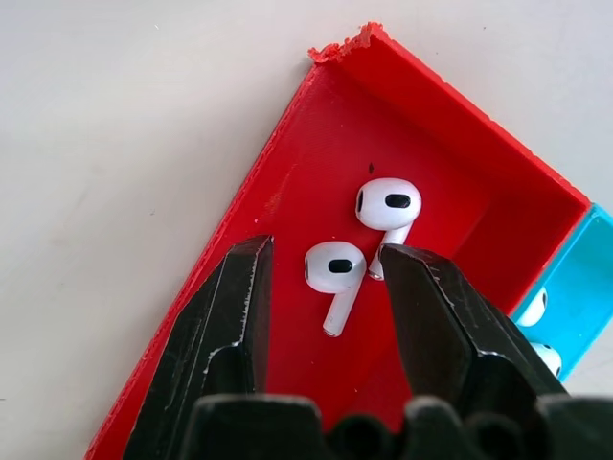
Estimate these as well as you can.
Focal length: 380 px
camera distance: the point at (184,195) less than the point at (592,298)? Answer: Yep
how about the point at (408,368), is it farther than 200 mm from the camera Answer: Nope
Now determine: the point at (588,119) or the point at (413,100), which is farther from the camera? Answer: The point at (588,119)
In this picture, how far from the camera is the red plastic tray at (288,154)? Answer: 107 mm
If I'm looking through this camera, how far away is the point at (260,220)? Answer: 110 mm
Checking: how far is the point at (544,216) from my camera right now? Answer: 100 mm
